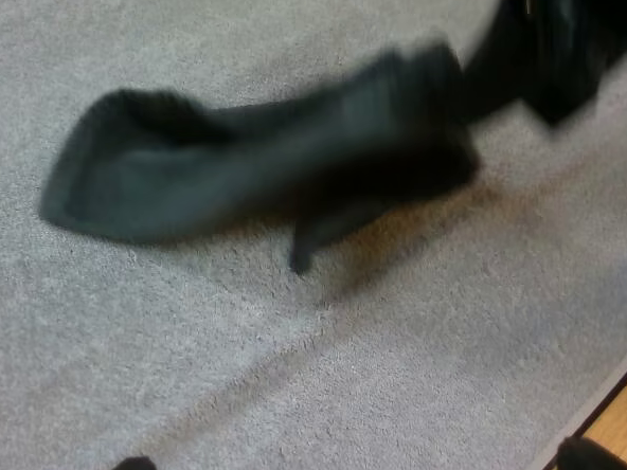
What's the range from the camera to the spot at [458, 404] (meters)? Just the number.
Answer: 0.374
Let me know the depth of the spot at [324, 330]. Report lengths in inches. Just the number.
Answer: 14.9
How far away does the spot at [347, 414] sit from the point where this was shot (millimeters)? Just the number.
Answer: 356
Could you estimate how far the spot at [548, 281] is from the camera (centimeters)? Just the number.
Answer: 43.2
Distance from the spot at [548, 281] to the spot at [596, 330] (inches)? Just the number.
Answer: 1.7
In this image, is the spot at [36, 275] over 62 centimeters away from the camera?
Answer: No
